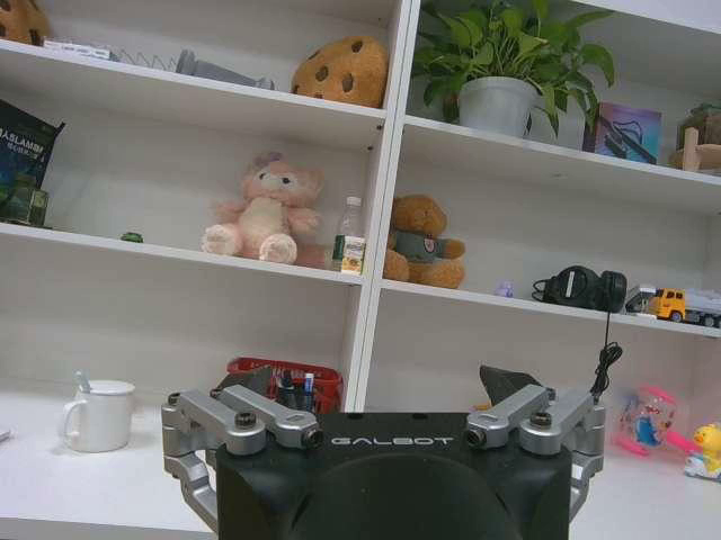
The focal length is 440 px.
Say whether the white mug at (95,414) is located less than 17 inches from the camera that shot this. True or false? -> False.
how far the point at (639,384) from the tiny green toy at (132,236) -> 52.2 inches.
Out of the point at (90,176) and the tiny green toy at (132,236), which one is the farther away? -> The point at (90,176).
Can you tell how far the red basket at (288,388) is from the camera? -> 32.5 inches.
